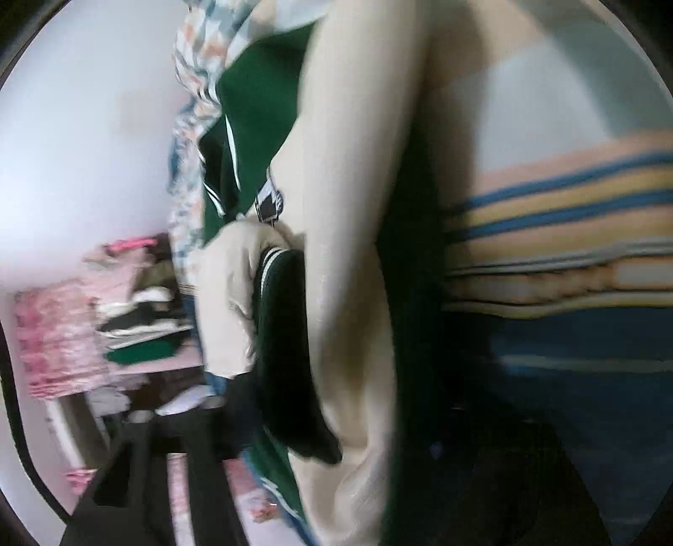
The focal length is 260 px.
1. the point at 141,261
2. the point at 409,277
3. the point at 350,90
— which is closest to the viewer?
the point at 350,90

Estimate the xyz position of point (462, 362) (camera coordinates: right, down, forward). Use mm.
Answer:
(55, 34, 99)

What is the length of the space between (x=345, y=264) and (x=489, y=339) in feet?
0.217

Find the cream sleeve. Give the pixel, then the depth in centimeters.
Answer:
(349, 252), 8.0 centimeters

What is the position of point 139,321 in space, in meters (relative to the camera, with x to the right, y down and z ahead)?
(-1.554, 0.298, 1.617)

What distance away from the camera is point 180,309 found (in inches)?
72.07

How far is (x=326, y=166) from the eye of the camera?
7.6cm

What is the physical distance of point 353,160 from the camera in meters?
0.073

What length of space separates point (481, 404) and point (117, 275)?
2210mm

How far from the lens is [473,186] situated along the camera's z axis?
0.084m

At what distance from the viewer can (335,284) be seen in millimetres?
82

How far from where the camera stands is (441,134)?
0.277 ft

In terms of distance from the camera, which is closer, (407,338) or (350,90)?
(350,90)

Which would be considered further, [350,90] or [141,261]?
[141,261]

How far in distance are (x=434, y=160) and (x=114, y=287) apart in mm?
2166

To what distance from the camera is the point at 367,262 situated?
8.2 centimetres

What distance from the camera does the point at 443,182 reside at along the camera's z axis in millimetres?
91

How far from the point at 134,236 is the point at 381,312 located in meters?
1.904
